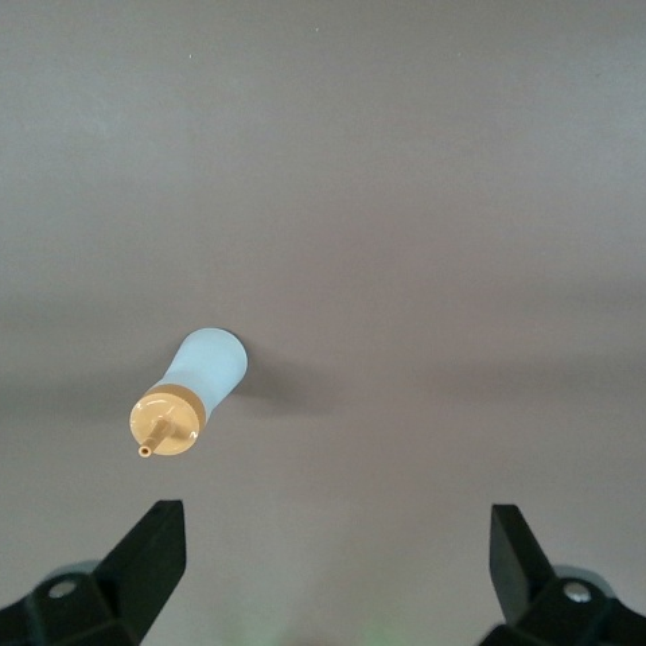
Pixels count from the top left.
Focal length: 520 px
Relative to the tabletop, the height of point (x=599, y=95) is 0 millimeters.
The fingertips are 377 millimeters off the tabletop.
